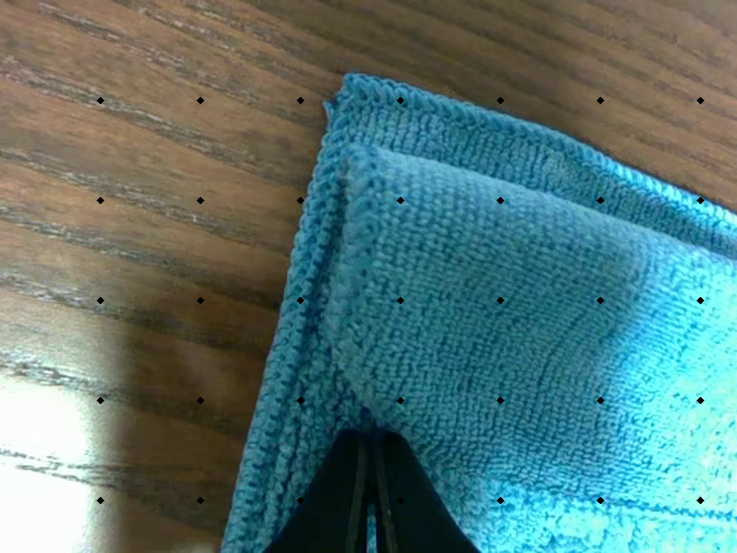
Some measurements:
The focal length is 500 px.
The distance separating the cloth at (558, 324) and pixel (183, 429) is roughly seven centimetres.
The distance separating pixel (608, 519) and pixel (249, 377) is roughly eight centimetres.
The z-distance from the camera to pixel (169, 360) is nine centimetres.
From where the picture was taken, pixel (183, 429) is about nine centimetres away.
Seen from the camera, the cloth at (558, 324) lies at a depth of nine centimetres.
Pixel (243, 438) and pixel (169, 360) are two centimetres apart.
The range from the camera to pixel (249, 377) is nine centimetres.
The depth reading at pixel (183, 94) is nine centimetres.
